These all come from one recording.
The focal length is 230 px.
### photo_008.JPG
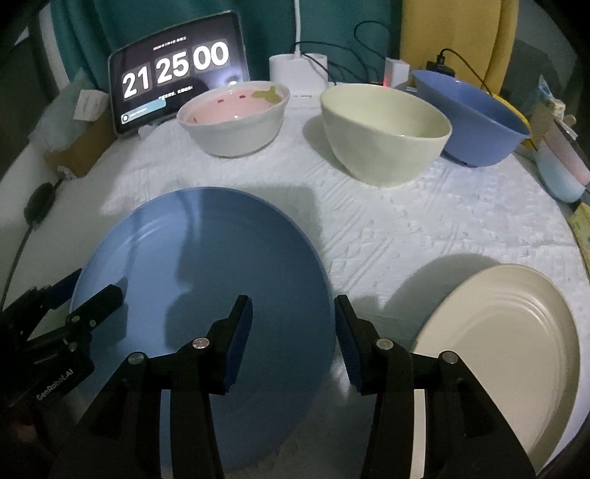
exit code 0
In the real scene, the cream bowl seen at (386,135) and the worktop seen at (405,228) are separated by 75 mm, point to point.
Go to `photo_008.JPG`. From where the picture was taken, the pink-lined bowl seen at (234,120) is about 163 mm away.
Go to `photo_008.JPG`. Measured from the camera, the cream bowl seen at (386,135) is 129 mm away.
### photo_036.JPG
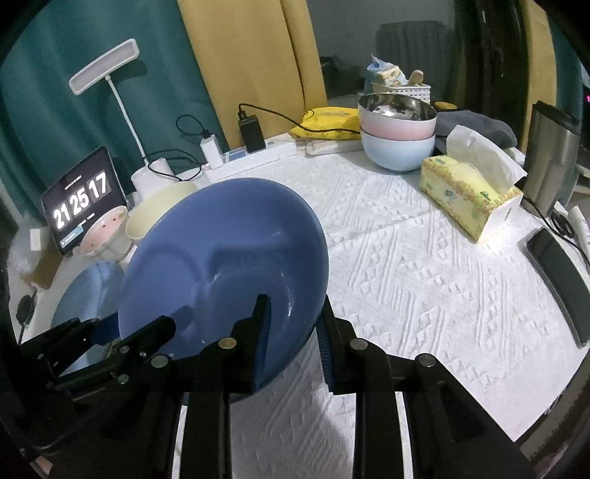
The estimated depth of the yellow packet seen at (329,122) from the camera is 367 mm.
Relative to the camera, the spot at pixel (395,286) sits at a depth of 191 mm.
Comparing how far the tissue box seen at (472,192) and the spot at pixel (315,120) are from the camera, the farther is the spot at pixel (315,120).
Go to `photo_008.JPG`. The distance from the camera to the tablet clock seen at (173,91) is 269 mm.
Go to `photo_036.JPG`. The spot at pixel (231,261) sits 203 mm from the camera.
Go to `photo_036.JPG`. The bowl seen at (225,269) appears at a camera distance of 204 mm.
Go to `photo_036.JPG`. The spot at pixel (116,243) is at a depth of 278 mm.
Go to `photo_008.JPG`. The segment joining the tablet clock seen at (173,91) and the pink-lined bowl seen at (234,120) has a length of 228 mm.
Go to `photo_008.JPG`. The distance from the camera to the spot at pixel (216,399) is 103 mm.
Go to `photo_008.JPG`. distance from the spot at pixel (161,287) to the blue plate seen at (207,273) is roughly 38 mm
